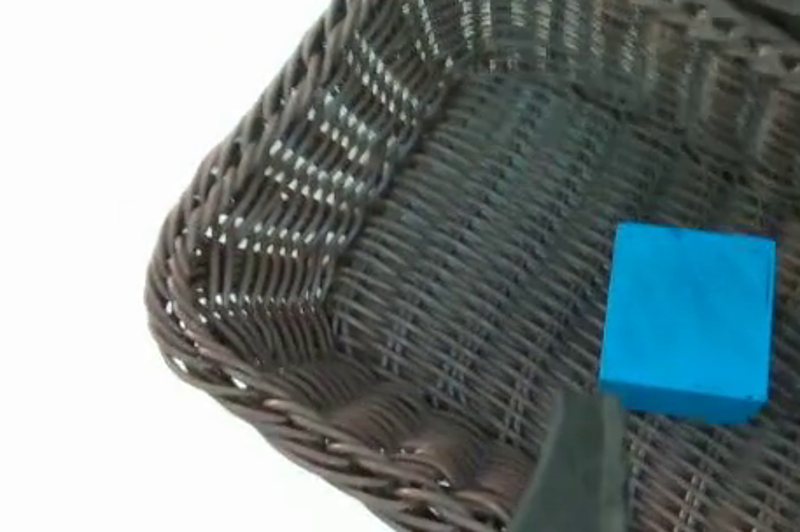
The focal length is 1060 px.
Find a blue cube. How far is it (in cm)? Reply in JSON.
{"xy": [690, 293], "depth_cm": 31.9}
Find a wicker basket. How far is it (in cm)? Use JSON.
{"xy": [380, 270], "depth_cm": 37.8}
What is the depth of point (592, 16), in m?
0.38
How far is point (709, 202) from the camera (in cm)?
38.1
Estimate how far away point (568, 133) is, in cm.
39.2
